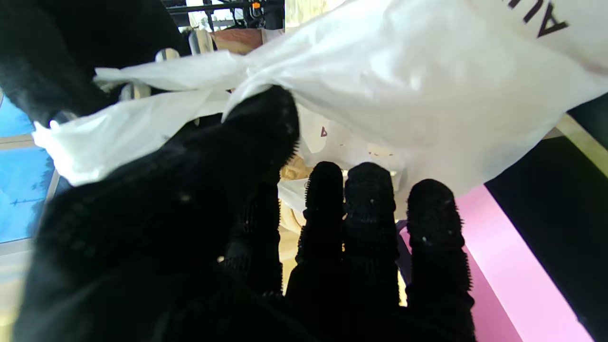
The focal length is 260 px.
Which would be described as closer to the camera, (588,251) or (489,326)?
(588,251)

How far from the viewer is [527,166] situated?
14.1cm

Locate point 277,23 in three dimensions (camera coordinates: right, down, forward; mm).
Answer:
(-96, -616, 1049)

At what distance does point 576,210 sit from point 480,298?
131 mm

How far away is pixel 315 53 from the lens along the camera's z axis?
0.333 feet

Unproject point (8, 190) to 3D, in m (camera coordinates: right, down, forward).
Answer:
(-0.574, 0.029, 0.498)

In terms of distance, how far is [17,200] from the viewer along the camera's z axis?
48.4 centimetres

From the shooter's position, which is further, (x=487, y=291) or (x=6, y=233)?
(x=6, y=233)

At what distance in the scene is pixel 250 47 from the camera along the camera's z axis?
38.90 inches

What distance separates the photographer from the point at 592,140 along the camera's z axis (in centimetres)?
14.3

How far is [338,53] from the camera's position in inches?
3.93

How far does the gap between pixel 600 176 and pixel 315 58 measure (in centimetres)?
17.0

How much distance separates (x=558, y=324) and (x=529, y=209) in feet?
0.402

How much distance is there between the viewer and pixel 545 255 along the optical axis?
111 mm

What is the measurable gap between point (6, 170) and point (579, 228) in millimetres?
850

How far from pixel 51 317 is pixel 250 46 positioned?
1094mm

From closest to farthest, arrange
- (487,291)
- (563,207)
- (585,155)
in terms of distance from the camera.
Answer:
(563,207) < (585,155) < (487,291)

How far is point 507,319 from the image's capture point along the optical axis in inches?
8.35

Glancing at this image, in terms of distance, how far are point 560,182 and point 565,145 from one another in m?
0.034

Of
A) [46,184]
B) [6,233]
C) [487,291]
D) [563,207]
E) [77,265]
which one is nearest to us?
[77,265]

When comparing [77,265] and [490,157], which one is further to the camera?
[490,157]

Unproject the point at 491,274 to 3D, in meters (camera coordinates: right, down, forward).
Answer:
(0.166, 0.087, 0.225)

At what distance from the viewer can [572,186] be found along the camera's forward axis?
0.440ft
